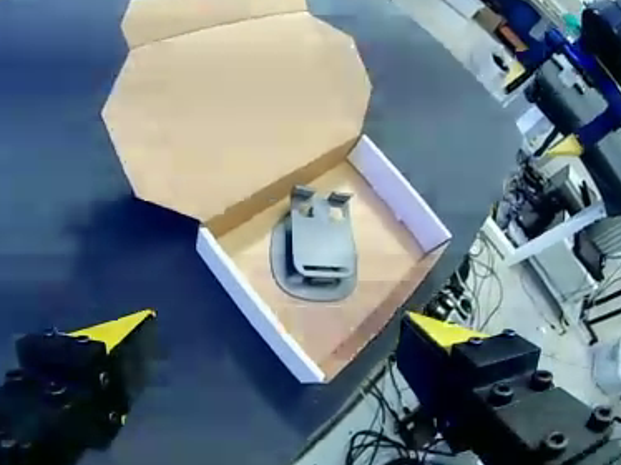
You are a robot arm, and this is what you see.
1. Find the true width of the grey metal phone stand. Tell me briefly.
Looks like 0.072 m.
2. Between the grey metal phone stand located at (312, 241) and the box located at (238, 100), how far is it? Tell me briefly.
0.131 m
3. Let me know the depth of the grey metal phone stand. Tell me briefly.
Close to 0.292 m.
4. What's the distance to the box located at (238, 100) from the camera position? Answer in a sentence.
That's 0.270 m.
